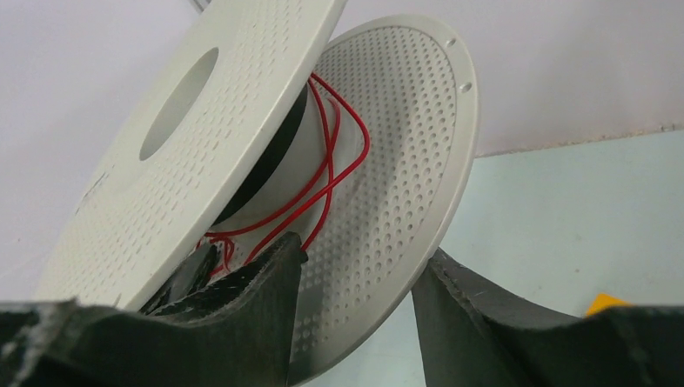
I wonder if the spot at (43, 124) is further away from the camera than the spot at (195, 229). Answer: yes
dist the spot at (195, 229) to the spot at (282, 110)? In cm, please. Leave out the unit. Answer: 3.5
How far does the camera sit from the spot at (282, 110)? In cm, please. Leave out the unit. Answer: 9.1
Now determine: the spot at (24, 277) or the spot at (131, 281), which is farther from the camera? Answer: spot at (24, 277)
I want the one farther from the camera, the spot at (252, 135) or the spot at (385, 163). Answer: spot at (385, 163)
